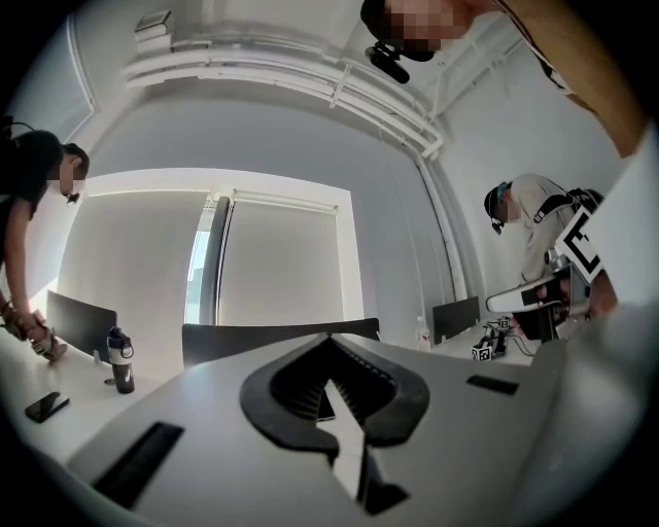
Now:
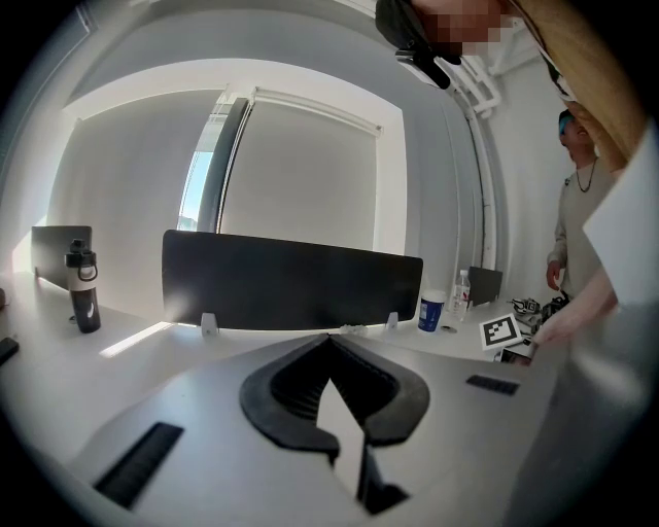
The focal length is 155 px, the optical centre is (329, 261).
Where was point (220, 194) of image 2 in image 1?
[216, 283]
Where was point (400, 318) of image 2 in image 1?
hidden
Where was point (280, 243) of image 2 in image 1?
[262, 328]
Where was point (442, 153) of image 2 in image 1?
[392, 215]
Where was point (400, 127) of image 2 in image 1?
[350, 207]
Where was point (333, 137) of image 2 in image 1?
[299, 225]
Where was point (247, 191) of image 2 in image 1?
[237, 280]
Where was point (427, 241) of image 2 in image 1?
[384, 301]
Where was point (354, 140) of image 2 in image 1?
[317, 223]
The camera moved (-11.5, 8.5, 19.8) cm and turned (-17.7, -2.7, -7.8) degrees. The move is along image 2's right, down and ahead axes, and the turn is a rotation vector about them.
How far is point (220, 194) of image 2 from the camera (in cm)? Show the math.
In image 1: (216, 283)
Lens distortion: too large to triangulate
Depth ~ 51.9 cm
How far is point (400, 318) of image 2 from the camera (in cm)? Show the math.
In image 1: hidden, so can't triangulate
Depth ~ 51.1 cm
